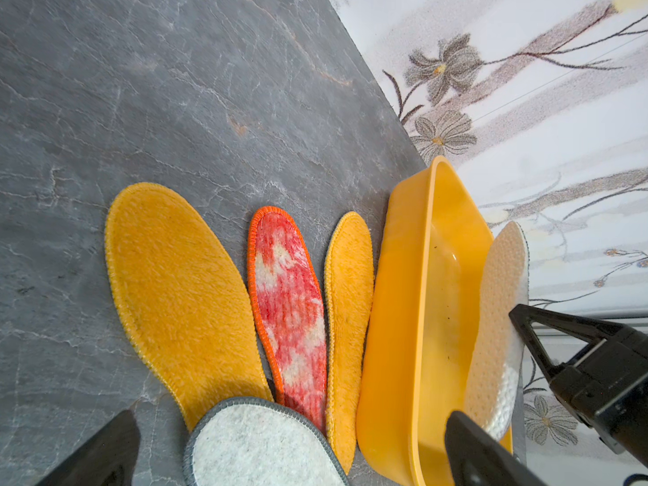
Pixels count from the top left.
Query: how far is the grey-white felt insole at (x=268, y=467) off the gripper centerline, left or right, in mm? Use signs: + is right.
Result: -17
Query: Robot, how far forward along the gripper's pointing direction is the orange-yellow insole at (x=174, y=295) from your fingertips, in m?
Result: 0.092
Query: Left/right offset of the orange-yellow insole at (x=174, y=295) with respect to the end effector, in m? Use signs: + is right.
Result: -0.074
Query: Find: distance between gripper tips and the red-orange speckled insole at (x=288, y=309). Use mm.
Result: 149
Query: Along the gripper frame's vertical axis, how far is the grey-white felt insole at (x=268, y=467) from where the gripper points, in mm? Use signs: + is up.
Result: -111
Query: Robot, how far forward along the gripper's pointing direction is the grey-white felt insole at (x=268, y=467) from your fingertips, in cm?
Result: 5.2
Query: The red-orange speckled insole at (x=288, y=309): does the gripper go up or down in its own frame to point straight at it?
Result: down
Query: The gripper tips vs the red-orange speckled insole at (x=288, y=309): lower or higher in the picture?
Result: lower
